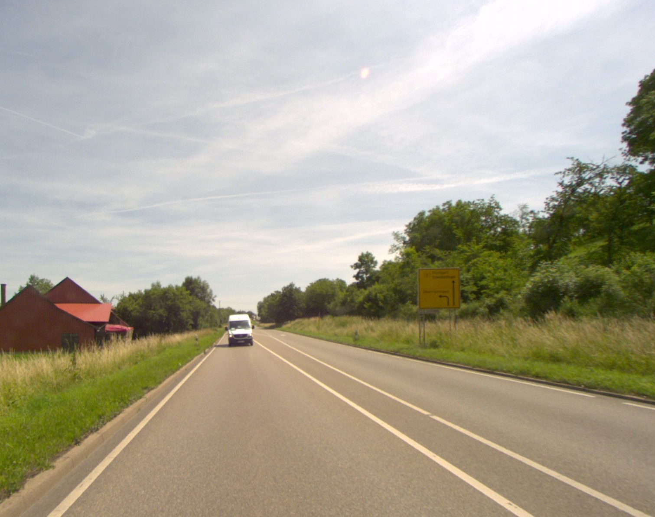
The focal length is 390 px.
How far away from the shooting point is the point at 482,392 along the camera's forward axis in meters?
9.91

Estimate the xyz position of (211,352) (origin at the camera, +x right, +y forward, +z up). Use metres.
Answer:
(-7.60, 24.42, -6.01)

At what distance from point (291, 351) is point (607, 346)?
1487 cm

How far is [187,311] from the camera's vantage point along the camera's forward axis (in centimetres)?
5380

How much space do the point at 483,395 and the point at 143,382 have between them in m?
8.18

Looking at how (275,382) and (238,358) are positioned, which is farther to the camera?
(238,358)

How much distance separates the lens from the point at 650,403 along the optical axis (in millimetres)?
7968

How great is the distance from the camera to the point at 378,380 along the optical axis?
11640mm

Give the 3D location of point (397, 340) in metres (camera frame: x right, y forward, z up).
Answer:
(4.04, 25.08, -5.08)

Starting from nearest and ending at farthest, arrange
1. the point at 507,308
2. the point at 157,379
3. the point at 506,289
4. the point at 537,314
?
the point at 157,379 → the point at 537,314 → the point at 507,308 → the point at 506,289

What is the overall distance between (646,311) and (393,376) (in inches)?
648

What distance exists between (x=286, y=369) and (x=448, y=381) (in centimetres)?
568

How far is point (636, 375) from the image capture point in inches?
422

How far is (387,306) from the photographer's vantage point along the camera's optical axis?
52.1m

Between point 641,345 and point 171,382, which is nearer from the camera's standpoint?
point 171,382

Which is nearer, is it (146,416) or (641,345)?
(146,416)

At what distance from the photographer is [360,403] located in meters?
8.21

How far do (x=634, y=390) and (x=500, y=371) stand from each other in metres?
3.61

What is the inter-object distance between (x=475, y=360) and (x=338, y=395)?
792cm

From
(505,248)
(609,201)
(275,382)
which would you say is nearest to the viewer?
(275,382)

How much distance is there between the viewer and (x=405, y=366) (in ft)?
50.3

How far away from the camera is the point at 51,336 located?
33.1 m

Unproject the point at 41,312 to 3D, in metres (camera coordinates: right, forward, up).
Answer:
(-27.51, 33.01, -4.69)
